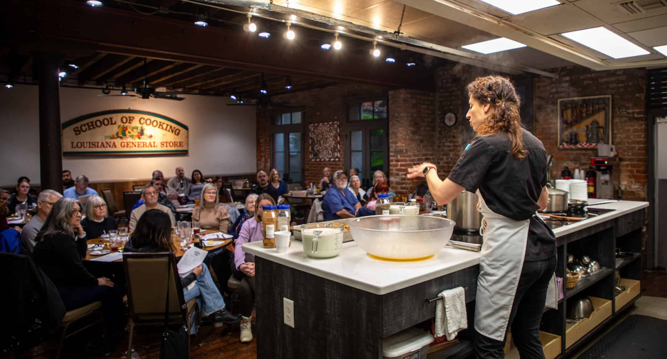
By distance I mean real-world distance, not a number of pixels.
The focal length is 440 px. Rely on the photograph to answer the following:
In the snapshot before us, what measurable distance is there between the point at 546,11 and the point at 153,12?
418cm

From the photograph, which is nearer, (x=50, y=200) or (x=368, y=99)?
(x=50, y=200)

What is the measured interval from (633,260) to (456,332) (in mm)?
3413

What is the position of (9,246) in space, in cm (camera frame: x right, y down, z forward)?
(-284, 59, 386)

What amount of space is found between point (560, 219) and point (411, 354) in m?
1.93

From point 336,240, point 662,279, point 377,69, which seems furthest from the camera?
point 377,69

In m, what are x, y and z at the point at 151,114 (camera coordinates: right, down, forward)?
(-4.36, -1.55, 10.55)

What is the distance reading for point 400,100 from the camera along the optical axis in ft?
25.5

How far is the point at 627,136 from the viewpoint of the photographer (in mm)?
6031

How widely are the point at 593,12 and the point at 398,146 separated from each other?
4895 millimetres

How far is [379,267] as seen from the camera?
6.27ft

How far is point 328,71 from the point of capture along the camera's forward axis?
686cm

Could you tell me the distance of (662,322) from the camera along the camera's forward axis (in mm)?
3955

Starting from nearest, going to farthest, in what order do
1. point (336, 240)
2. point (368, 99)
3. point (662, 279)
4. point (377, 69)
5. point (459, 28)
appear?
point (336, 240)
point (459, 28)
point (662, 279)
point (377, 69)
point (368, 99)

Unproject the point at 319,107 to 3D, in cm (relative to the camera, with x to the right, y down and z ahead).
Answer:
(-32, -165, 1017)

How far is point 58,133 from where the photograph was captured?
493cm

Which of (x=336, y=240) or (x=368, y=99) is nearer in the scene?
(x=336, y=240)

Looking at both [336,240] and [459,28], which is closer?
[336,240]

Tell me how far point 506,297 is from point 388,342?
584mm

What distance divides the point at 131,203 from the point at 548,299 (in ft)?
22.8

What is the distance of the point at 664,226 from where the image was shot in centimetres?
593

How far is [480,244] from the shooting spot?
228 centimetres

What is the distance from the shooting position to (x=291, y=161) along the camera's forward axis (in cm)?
1118
